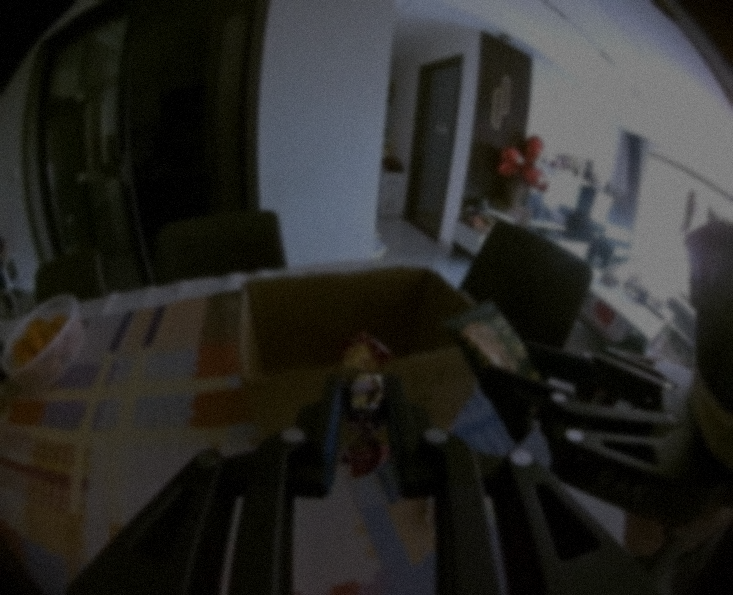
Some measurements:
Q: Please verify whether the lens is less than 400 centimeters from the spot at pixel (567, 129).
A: yes
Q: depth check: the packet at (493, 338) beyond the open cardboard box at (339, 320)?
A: no
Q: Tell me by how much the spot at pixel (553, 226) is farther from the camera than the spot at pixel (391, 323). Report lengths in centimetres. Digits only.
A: 240.2
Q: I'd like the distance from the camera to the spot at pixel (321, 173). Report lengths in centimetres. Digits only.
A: 124.5
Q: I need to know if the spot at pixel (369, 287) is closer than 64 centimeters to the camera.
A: yes
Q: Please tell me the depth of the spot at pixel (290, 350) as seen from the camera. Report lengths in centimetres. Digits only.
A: 36.6
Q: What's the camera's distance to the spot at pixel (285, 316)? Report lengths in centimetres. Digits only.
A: 33.4
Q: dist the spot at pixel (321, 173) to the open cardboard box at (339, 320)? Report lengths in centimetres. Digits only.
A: 112.9
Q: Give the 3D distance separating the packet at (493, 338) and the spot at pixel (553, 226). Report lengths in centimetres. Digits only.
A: 364.3
